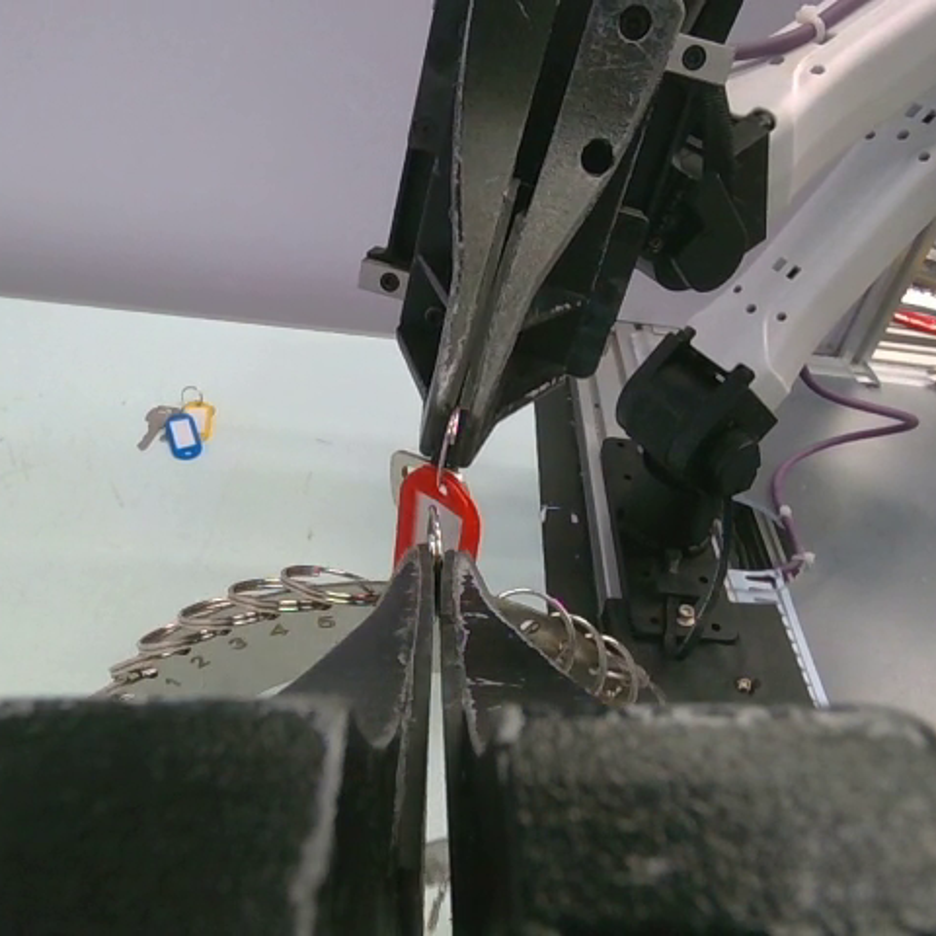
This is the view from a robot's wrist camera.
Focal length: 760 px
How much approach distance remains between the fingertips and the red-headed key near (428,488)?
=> 2.4 cm
